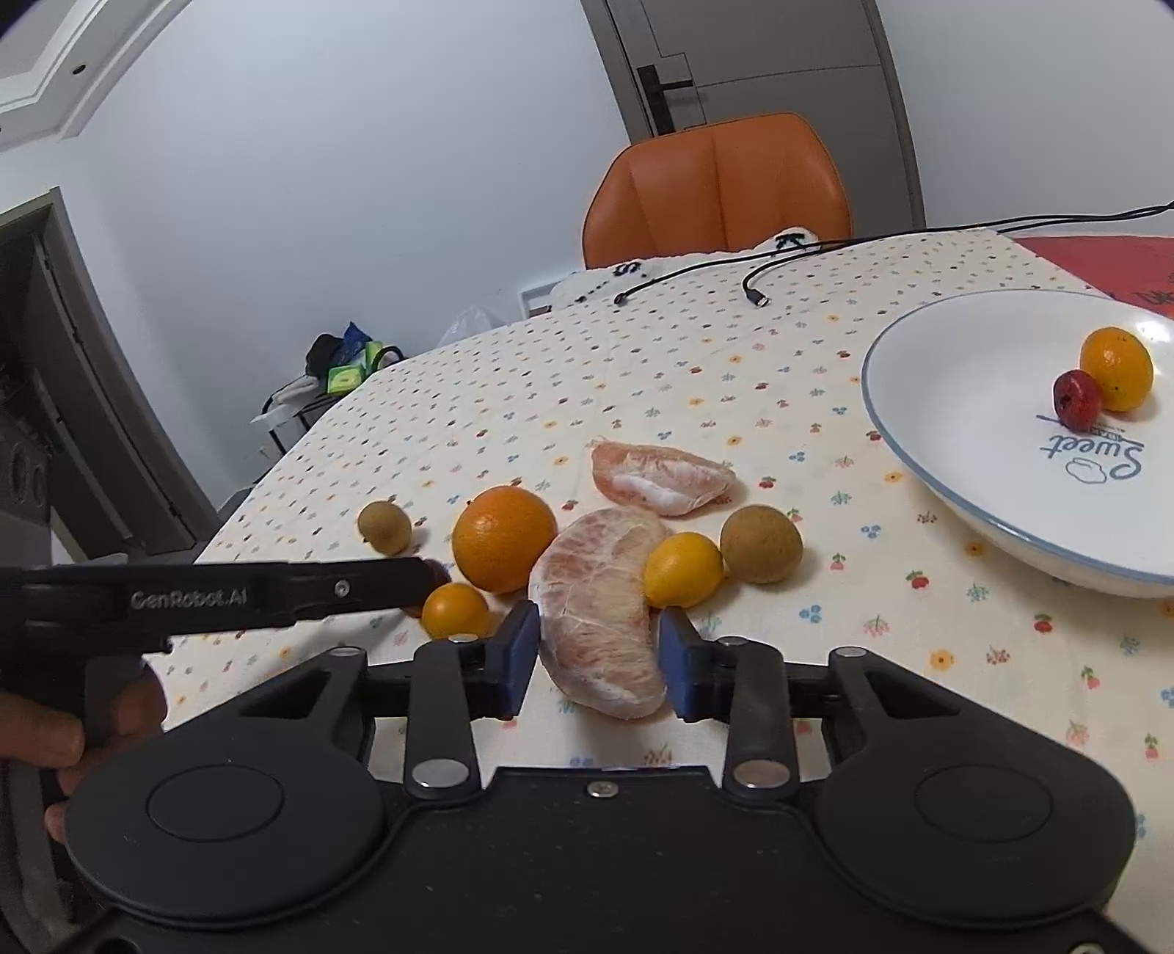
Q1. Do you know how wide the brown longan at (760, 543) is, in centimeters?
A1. Approx. 2.7 centimeters

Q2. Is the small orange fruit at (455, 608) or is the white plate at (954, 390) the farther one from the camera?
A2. The white plate

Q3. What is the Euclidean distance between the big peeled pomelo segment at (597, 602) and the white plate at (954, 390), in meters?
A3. Approx. 0.184 meters

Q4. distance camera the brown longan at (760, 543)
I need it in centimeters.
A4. Approx. 16.9 centimeters

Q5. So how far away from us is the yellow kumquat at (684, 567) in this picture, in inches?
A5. Approx. 6.8 inches

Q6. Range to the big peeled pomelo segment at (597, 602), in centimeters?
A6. Approx. 15.0 centimeters

